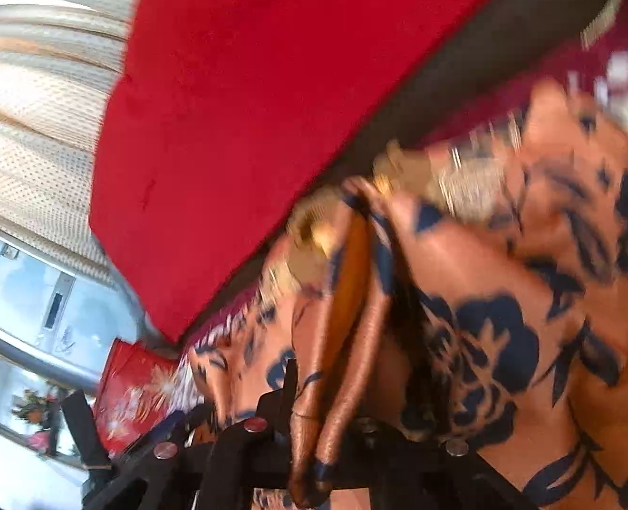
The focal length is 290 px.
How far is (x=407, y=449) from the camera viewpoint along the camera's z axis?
6.4 centimetres

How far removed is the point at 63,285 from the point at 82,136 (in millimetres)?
770

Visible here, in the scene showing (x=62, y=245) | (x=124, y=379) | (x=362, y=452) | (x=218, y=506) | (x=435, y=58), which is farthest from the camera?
(x=62, y=245)

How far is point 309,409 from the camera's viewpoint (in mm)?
72

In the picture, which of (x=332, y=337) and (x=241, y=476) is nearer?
(x=241, y=476)

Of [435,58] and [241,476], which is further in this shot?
[435,58]

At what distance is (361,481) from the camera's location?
61 millimetres

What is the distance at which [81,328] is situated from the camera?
1007 mm

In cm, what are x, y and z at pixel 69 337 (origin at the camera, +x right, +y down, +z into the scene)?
(-113.4, 34.7, 95.9)

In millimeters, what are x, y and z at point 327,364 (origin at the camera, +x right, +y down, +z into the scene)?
(4, 31, 78)

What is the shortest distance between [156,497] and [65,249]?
148.8 cm

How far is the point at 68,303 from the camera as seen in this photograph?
0.995 metres

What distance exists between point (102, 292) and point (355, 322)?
1.443 m

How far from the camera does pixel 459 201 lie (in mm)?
151

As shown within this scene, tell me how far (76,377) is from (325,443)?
149.0 cm

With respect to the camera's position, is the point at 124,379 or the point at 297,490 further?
the point at 124,379

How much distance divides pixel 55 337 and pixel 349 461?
1501mm

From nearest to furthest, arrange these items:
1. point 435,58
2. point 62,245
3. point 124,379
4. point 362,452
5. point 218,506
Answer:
point 218,506, point 362,452, point 435,58, point 124,379, point 62,245

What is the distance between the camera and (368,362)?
0.078 meters

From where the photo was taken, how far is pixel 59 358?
0.898 m

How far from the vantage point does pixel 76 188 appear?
78.7cm

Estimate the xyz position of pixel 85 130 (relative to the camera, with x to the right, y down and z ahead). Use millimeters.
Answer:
(-689, -409, 633)
